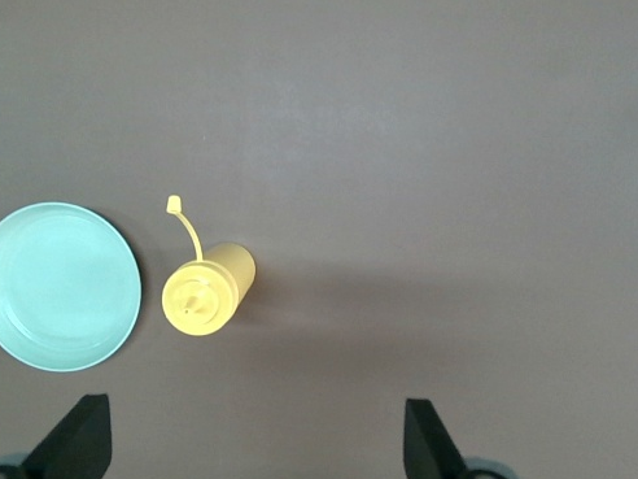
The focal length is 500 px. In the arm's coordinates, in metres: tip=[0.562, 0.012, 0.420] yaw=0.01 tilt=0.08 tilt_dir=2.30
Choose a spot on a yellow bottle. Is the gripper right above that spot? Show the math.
Yellow bottle: at (204, 294)
Spot straight below the gripper: (301, 259)
Gap right in the image ≈ -0.076 m
Gap up in the image ≈ -0.008 m
Image right, in the arm's axes = (cos(yaw), sin(yaw)) = (cos(0.01), sin(0.01)) = (1.000, 0.010)
Image up, in the arm's axes = (-sin(yaw), cos(yaw)) = (-0.010, 1.000)
Move = gap right × image right + gap up × image up = -0.076 × (1.000, 0.010) + (-0.008) × (-0.010, 1.000) = (-0.076, -0.009) m
Target = tip + move = (0.562, 0.012) + (-0.076, -0.009) = (0.486, 0.003) m
Length of the move = √((-0.076)² + (-0.009)²) = 0.077 m
Lined up (within 0.02 m)? 0.077 ≥ 0.02, so no
